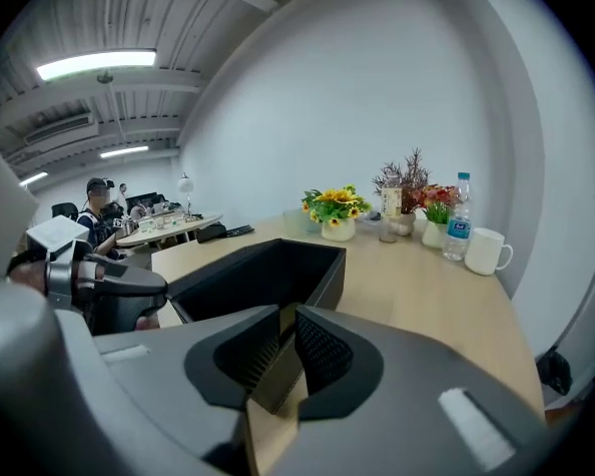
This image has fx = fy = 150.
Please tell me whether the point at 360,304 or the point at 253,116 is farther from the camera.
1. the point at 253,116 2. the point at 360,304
1
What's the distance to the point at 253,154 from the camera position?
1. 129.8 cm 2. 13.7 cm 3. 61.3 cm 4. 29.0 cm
1
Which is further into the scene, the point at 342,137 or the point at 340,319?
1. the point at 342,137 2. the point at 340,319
1
